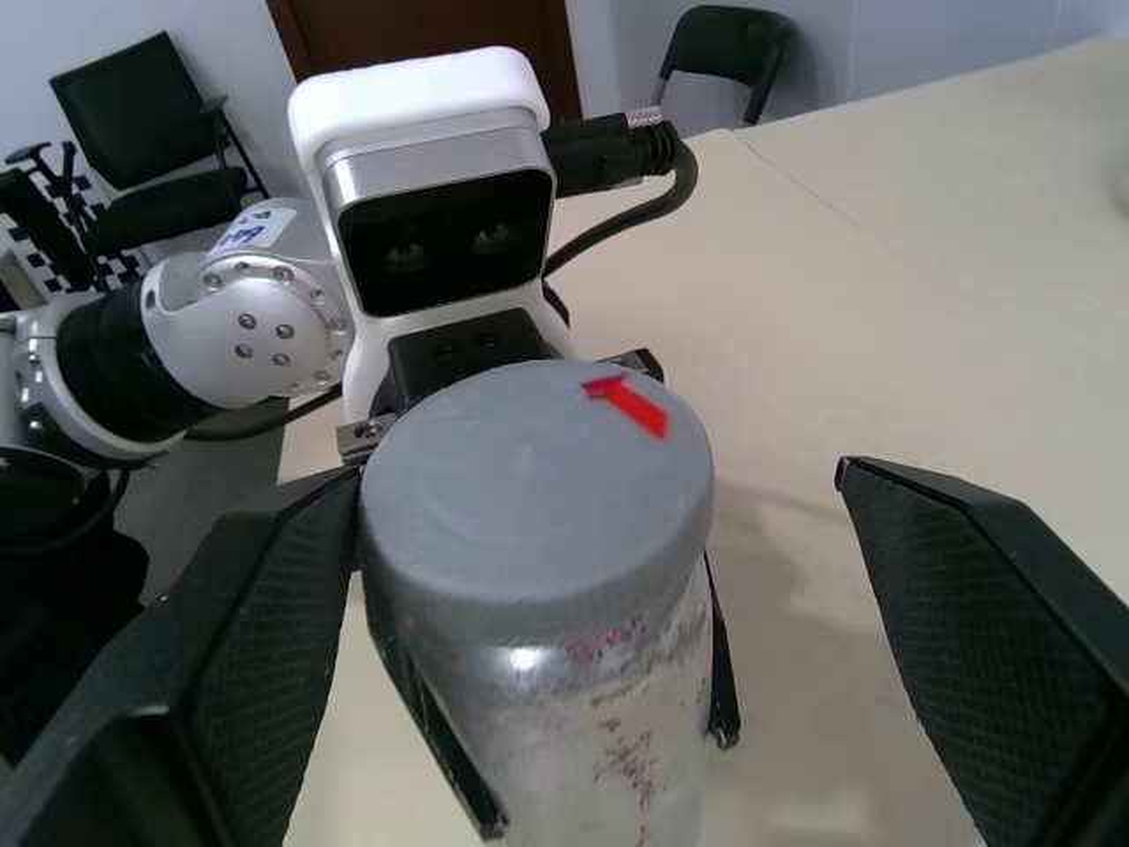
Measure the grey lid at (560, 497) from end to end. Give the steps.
True span: about 4.6 cm
Endpoints: (363, 516), (710, 483)
Span in the image = sqrt((710 - 363)^2 + (516 - 483)^2) = 349 px
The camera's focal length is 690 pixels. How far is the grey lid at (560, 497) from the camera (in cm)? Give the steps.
Distance = focal length * true span / span in the image = 690 * 4.6 / 349 = 9.1 cm
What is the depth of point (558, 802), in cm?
9.6
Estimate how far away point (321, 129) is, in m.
0.120
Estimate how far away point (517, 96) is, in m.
0.127
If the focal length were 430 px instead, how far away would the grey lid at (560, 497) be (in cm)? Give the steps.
Distance = focal length * true span / span in the image = 430 * 4.6 / 349 = 5.7 cm
